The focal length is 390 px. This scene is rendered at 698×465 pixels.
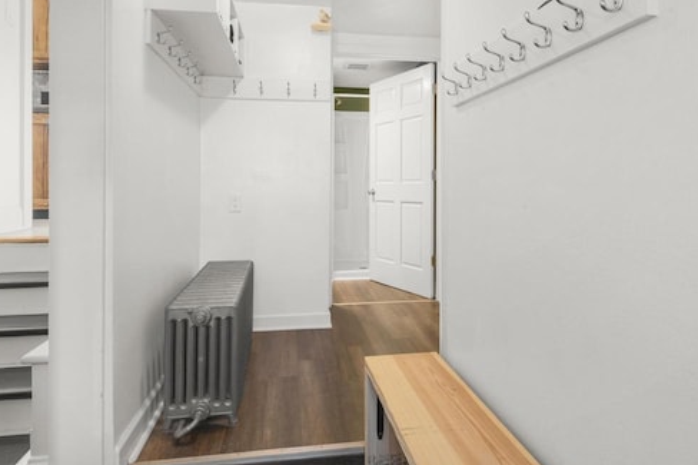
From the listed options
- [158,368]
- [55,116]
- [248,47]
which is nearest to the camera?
[55,116]

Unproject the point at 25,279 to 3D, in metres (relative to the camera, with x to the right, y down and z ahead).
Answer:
(-1.63, 0.23, 1.95)

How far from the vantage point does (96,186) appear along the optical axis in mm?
1328

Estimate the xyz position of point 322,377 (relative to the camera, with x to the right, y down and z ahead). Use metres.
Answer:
(-0.15, 0.81, 2.24)

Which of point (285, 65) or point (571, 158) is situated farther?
point (285, 65)

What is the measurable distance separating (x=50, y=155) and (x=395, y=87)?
321cm

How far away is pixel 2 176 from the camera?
239 cm

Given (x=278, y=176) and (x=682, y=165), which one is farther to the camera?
(x=278, y=176)

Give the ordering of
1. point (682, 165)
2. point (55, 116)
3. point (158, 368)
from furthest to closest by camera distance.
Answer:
point (158, 368)
point (55, 116)
point (682, 165)

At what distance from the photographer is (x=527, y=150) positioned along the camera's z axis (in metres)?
0.96

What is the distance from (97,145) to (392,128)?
302 cm

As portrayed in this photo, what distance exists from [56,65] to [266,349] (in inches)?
76.5

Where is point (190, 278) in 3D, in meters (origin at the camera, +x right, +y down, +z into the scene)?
(-1.03, 0.29, 2.54)

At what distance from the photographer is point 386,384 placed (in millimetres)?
1319

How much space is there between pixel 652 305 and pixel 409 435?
2.19ft

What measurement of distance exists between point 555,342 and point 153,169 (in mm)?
1723

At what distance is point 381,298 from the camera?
3740 mm

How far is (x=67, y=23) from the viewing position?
1.27 m

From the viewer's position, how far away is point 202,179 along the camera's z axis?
9.19 feet

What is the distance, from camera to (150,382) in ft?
5.98

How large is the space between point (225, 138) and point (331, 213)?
37.9 inches

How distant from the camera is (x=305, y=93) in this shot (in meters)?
2.84

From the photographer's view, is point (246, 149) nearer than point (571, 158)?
No
